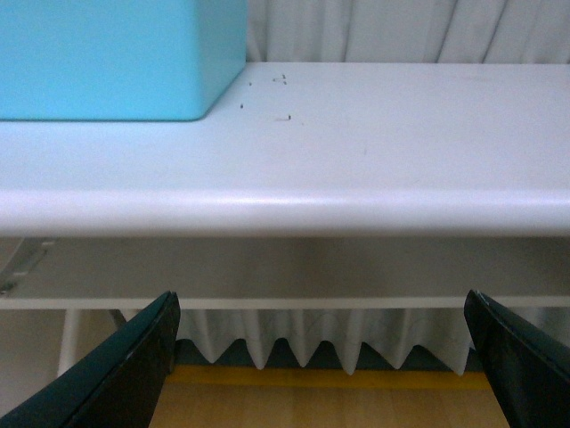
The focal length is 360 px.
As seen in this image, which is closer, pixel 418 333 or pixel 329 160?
pixel 329 160

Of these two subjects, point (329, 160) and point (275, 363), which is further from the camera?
point (275, 363)

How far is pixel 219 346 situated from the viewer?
2.938 feet

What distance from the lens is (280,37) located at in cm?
54.6

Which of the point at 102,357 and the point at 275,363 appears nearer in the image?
the point at 102,357

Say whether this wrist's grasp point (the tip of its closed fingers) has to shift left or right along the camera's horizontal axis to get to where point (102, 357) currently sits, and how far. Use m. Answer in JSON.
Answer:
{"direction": "left", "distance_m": 0.046}

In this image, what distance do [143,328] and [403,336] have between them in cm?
88.1

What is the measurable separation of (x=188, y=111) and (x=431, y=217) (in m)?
0.223

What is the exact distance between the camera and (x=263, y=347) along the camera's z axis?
34.64 inches

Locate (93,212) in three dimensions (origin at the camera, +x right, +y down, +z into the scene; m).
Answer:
(-0.113, -0.004, 0.208)

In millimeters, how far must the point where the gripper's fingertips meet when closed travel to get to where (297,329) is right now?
803

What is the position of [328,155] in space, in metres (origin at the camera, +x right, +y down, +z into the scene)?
(0.033, -0.048, 0.271)

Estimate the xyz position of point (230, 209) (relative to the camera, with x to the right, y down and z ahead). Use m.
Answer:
(-0.032, -0.006, 0.212)

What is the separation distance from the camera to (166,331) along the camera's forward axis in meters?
0.091

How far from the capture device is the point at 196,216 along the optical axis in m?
0.211

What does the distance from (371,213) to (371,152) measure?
3.22 inches

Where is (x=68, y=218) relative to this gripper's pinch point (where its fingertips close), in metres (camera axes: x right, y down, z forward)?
(-0.136, -0.022, 0.105)

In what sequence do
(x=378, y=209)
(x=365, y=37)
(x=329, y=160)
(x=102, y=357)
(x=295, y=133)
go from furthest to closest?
1. (x=365, y=37)
2. (x=295, y=133)
3. (x=329, y=160)
4. (x=378, y=209)
5. (x=102, y=357)

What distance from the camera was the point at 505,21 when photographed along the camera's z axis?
548 mm

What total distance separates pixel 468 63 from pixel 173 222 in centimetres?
57.4

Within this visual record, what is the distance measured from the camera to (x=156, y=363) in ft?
0.279

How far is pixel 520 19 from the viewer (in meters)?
0.534

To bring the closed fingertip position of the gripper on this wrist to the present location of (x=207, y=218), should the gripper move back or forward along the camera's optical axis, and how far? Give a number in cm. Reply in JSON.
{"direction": "forward", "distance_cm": 11.0}

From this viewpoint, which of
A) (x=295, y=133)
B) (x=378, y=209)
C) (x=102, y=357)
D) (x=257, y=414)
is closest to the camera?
(x=102, y=357)

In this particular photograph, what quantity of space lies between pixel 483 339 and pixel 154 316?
0.083 meters

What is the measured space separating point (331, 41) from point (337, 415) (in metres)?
0.796

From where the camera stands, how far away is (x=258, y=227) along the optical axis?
0.214 meters
